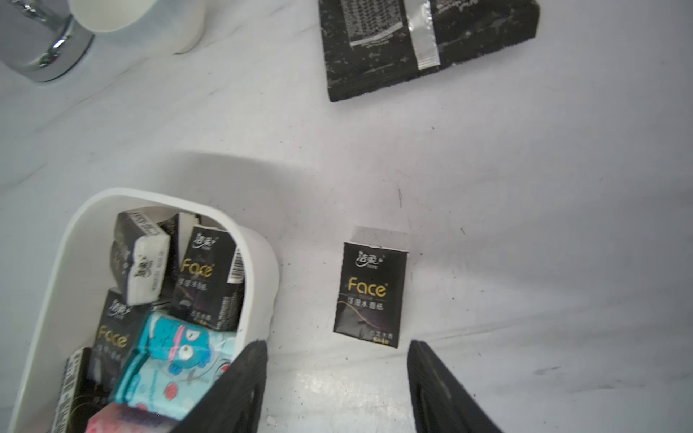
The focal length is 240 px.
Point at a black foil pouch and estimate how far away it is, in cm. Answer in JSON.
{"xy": [374, 268], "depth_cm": 17.0}
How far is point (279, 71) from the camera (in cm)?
23.1
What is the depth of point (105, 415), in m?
0.144
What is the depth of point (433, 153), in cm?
19.2
